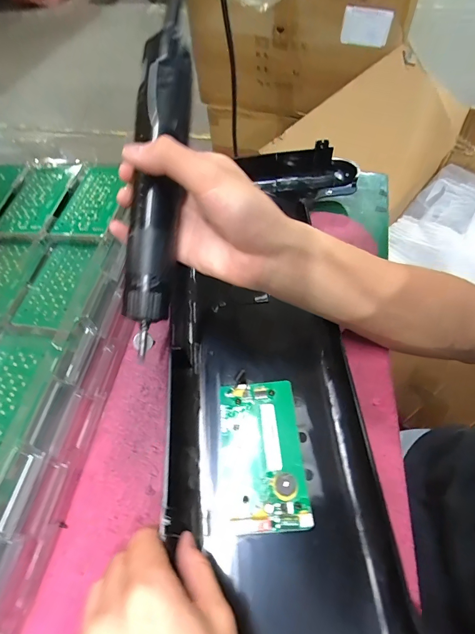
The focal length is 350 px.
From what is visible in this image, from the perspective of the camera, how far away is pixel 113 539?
0.818 ft

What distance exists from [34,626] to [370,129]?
1.331 metres

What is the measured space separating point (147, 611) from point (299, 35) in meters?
1.021

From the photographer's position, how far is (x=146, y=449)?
28.2 centimetres

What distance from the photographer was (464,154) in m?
0.854

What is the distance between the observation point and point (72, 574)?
0.241 m

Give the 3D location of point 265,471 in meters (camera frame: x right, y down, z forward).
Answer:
(0.020, 0.113, 0.259)

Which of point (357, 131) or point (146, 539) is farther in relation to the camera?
point (357, 131)

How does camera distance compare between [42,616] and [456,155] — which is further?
[456,155]

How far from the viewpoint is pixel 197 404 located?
29.5 centimetres

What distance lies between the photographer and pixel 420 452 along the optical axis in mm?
422

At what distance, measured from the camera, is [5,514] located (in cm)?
22.3

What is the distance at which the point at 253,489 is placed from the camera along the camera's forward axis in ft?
0.829

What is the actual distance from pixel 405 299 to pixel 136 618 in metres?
0.261

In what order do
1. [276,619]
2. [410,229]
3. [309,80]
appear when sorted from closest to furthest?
1. [276,619]
2. [410,229]
3. [309,80]

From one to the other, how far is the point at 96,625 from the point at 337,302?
22.8cm

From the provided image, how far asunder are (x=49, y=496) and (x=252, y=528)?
146mm

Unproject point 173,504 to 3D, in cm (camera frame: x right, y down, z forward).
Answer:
(-4.5, 13.1, 24.6)

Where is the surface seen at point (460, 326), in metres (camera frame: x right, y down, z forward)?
(0.189, 0.008, 0.298)

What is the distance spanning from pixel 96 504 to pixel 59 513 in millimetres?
27

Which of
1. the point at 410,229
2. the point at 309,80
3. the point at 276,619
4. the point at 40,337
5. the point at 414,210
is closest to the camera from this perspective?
the point at 276,619

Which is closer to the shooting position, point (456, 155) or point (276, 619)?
point (276, 619)

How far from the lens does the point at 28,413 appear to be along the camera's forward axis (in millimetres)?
264
